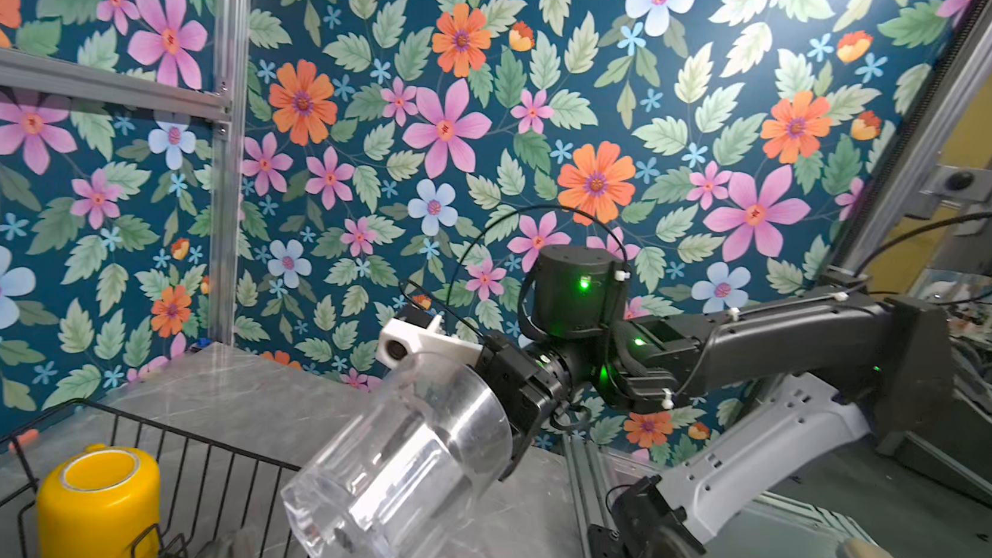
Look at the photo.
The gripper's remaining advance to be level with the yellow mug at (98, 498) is 171 mm.
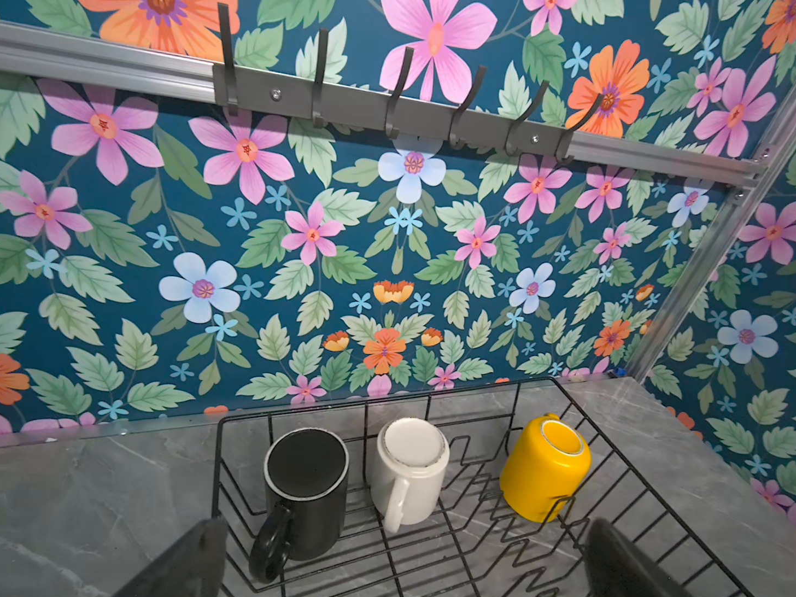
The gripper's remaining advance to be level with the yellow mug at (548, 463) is 241 mm.
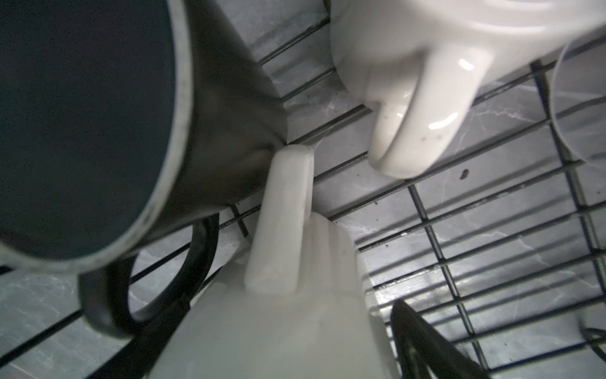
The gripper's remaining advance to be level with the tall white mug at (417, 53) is 7 mm.
